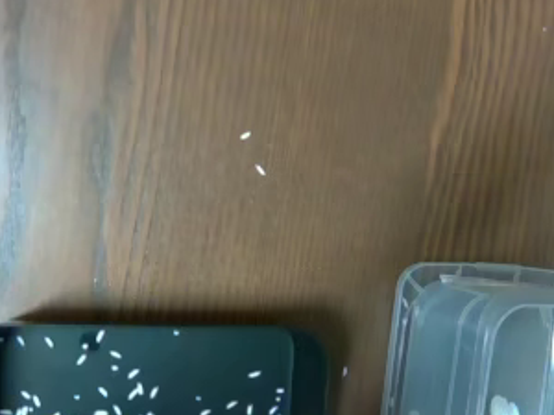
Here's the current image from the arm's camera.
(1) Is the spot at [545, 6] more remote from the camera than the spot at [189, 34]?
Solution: yes
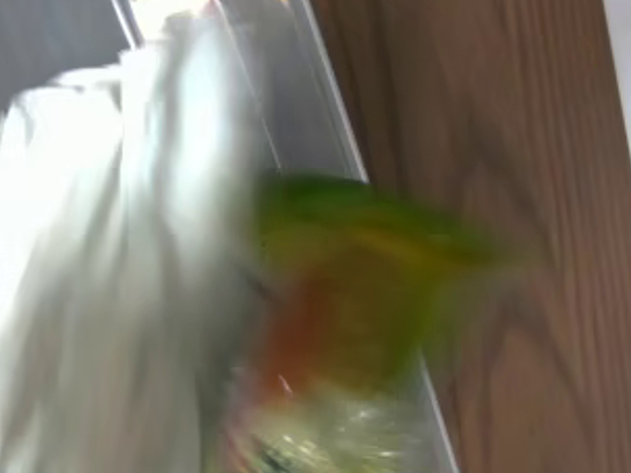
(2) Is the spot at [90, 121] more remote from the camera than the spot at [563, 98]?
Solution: no
